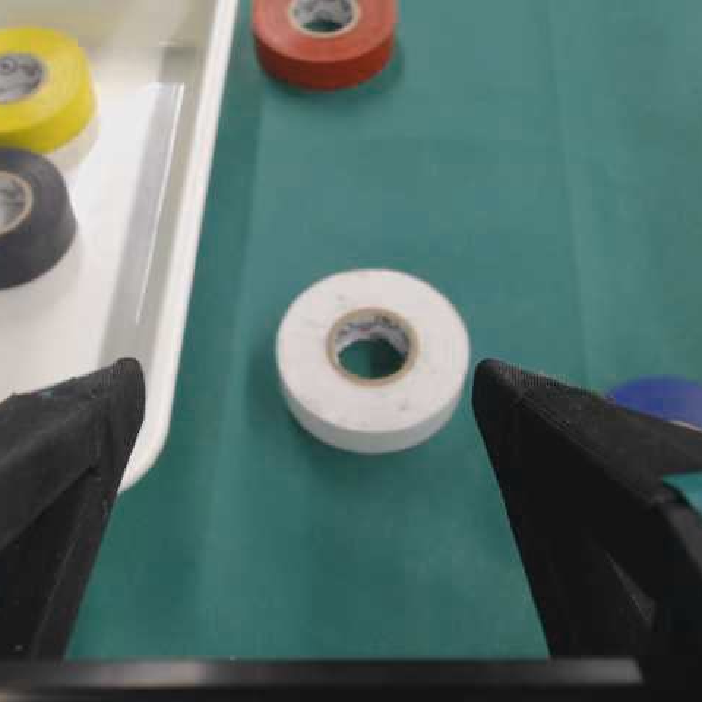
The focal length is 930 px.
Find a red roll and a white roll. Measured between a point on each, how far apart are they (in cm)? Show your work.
Red roll: at (319, 44), depth ≈ 46.4 cm
White roll: at (361, 416), depth ≈ 35.5 cm
Offset across the image ≈ 17.7 cm
Depth offset = 46.4 - 35.5 = 10.9 cm
Distance = √(offset across the image² + depth offset²) = √(17.7² + 10.9²) = 20.8 cm
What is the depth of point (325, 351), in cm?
37.1
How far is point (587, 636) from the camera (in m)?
0.124
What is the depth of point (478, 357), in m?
0.389
